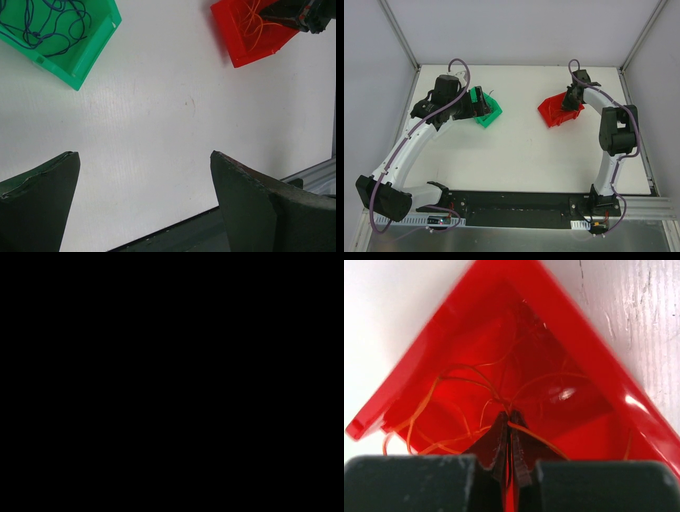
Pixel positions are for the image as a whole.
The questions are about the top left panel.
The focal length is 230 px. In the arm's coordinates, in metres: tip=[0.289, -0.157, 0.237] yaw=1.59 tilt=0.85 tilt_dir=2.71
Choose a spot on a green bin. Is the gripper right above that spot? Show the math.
Green bin: at (94, 50)
Going straight down, the gripper lands at: (81, 123)
Error right in the picture ≈ 0.013 m
Error up in the picture ≈ 0.101 m
Picture right, in the arm's axes = (cos(yaw), sin(yaw)) = (cos(1.59), sin(1.59)) = (-0.019, 1.000)
Picture up, in the arm's axes = (-sin(yaw), cos(yaw)) = (-1.000, -0.019)
Move = error right · picture right + error up · picture up = 0.013 · (-0.019, 1.000) + 0.101 · (-1.000, -0.019) = (-0.101, 0.011) m
New position = tip + move = (0.289, -0.157) + (-0.101, 0.011) = (0.188, -0.146) m
Distance to move = √((-0.101)² + 0.011²) = 0.102 m
Lined up (within 0.02 m)? 0.102 ≥ 0.02, so no
